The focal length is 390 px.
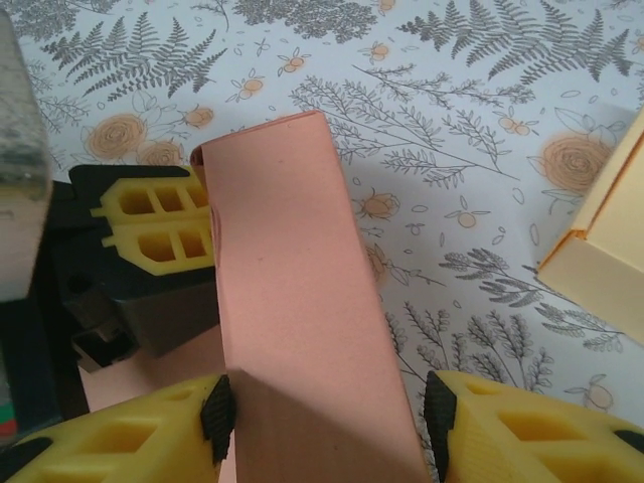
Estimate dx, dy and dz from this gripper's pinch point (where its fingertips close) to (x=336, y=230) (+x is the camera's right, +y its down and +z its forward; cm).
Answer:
(0.2, -3.8, 0.6)

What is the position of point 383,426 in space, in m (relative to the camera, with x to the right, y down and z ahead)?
(0.012, 0.038, 0.079)

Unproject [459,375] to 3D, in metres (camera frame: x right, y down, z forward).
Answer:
(0.029, 0.029, 0.085)

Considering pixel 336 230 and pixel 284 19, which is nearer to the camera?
pixel 336 230

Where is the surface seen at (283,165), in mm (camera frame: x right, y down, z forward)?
(-12, -21, 111)

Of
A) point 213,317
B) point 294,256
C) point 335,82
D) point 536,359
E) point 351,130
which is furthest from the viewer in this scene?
point 335,82

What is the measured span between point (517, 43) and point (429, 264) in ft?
0.617

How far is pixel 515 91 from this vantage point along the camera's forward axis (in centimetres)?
25.4

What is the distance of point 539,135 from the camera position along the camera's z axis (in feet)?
0.773

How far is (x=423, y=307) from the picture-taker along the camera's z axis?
19.1cm

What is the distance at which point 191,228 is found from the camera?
131 millimetres

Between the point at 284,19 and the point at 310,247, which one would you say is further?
the point at 284,19

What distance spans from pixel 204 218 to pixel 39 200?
7.8cm

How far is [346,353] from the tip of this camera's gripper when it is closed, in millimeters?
13

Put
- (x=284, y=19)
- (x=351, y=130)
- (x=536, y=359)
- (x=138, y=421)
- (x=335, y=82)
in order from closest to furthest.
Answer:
(x=138, y=421), (x=536, y=359), (x=351, y=130), (x=335, y=82), (x=284, y=19)

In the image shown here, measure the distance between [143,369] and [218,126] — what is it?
0.516 ft

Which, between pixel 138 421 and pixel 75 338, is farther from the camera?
pixel 75 338

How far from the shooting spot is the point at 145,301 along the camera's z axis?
110mm

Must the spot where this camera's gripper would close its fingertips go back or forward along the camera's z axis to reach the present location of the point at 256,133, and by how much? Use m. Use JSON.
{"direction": "forward", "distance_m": 0.024}

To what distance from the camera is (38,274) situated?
10.3 cm

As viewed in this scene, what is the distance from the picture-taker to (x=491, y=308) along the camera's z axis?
0.188 meters

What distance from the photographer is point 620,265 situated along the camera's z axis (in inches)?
6.04

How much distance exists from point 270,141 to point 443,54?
0.215 meters

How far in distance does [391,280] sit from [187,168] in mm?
111

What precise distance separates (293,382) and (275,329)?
1.3 centimetres

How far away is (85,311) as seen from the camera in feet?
0.353

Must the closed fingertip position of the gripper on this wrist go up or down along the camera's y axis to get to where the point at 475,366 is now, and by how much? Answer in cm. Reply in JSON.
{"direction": "down", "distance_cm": 2.1}
